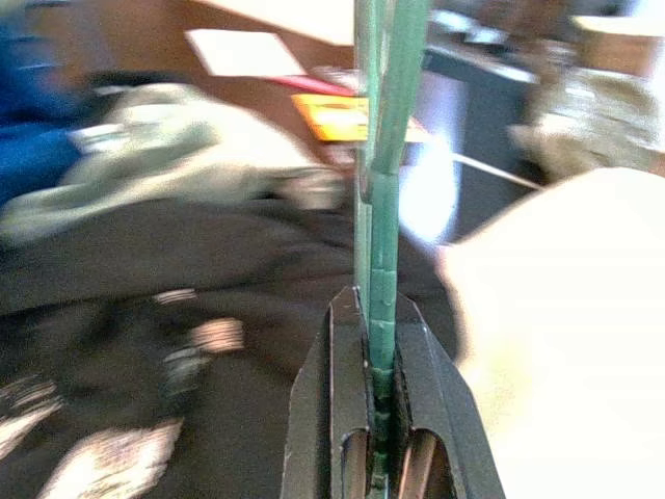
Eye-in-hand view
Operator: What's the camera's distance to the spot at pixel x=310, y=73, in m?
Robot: 0.581 m
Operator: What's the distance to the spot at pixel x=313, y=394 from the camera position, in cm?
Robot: 7.4 cm
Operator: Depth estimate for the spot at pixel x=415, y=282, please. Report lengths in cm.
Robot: 31.1 cm
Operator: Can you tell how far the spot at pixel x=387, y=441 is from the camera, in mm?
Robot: 77 mm
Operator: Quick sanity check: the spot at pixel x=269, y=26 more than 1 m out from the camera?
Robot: No
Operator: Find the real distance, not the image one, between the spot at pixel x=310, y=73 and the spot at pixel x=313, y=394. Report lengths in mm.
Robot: 571 mm
